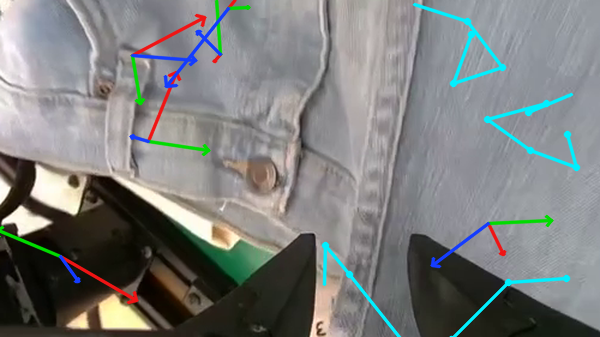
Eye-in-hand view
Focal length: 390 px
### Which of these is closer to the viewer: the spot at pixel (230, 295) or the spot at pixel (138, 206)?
spot at pixel (230, 295)

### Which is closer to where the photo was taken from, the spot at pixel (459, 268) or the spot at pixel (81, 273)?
spot at pixel (459, 268)

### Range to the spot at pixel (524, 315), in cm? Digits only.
5.8

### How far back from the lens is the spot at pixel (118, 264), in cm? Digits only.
23.9

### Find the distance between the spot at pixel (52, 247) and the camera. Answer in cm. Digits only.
21.5

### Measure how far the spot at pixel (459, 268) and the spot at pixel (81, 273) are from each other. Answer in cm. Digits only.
21.3

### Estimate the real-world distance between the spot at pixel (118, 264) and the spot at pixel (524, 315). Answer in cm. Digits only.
23.5

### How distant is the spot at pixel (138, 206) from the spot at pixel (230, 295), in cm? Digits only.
22.0

